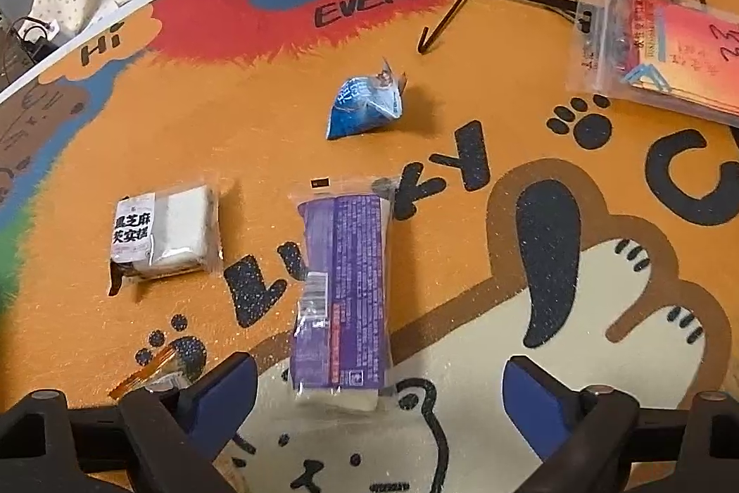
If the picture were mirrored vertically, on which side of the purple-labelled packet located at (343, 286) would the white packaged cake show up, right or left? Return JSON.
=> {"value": "left"}
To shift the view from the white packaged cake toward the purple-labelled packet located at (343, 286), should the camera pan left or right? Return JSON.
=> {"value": "right"}
